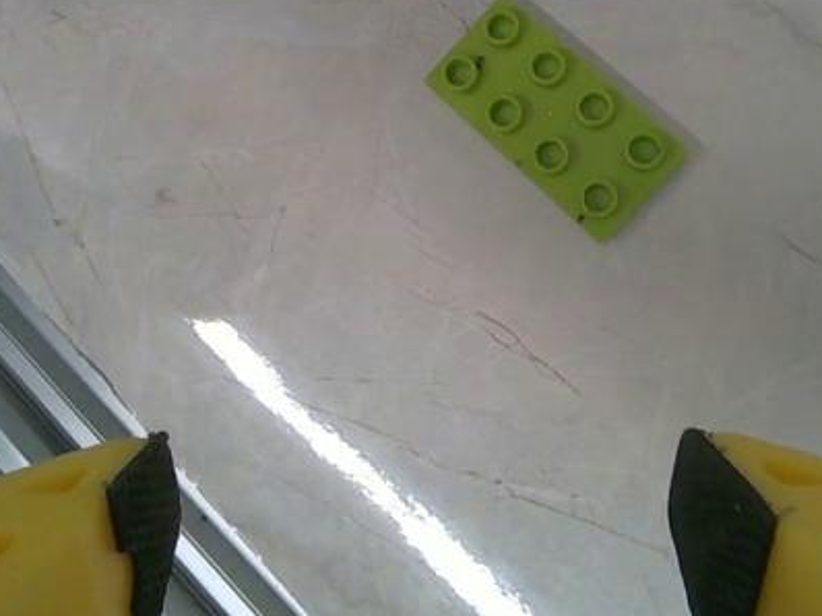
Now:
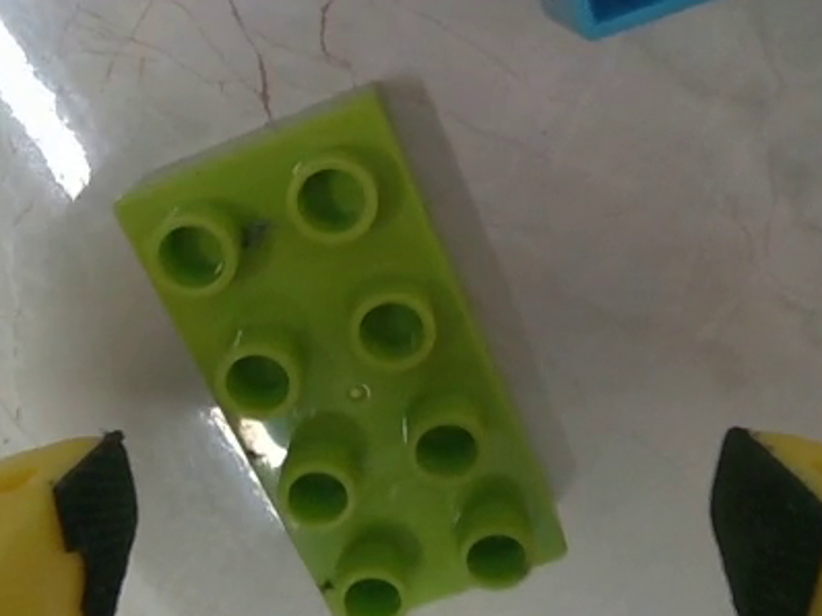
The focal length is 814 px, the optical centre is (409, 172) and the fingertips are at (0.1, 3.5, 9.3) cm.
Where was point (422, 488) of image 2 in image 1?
[597, 135]
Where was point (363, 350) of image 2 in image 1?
[539, 78]
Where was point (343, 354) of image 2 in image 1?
[532, 85]
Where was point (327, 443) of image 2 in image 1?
[544, 127]
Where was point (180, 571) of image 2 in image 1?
[520, 275]
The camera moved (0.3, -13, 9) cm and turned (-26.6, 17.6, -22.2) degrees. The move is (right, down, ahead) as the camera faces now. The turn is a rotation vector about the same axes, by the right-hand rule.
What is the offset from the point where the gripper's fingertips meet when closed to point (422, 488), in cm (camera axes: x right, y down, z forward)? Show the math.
In image 1: (597, 135)
Lens distortion: small
With the camera's turn undone = (597, 135) rotated by (26.6, -17.6, 22.2) degrees = (432, -233)
Disparity in y = -233 - 488 = -721 px
Pixels from centre = -233 - 172 = -405 px
Depth = (focal length * move down - pixels from centre * move ahead) / disparity = (814 * (-13) - (-405) * 9) / (-721) = (-10582 - (-3645)) / (-721) = -6937 / (-721) = 9.6 cm
Right of the camera = (x - centre x) * depth / focal length = (422 - 409) * 9.6 / 814 = 0.2 cm
Down from the camera = (y - centre y) * depth / focal length = (488 - 172) * 9.6 / 814 = 3.7 cm
Offset = (right, down, depth) - fingertips = (0.2, 3.7, 9.6) - (0.1, 3.5, 9.3) = (0.1, 0.2, 0.3) cm
Between the fingers? yes
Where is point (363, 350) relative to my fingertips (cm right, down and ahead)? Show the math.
In image 1: (539, 78)
Lens distortion: small
With the camera's turn undone = (539, 78) rotated by (26.6, -17.6, 22.2) degrees = (402, -331)
Disparity in y = -331 - 350 = -681 px
Pixels from centre = -331 - 172 = -503 px
Depth = (focal length * move down - pixels from centre * move ahead) / disparity = (814 * (-13) - (-503) * 9) / (-681) = (-10582 - (-4527)) / (-681) = -6055 / (-681) = 8.9 cm
Right of the camera = (x - centre x) * depth / focal length = (363 - 409) * 8.9 / 814 = -0.5 cm
Down from the camera = (y - centre y) * depth / focal length = (350 - 172) * 8.9 / 814 = 1.9 cm
Offset = (right, down, depth) - fingertips = (-0.5, 1.9, 8.9) - (0.1, 3.5, 9.3) = (-0.6, -1.6, -0.4) cm
Between the fingers? maybe
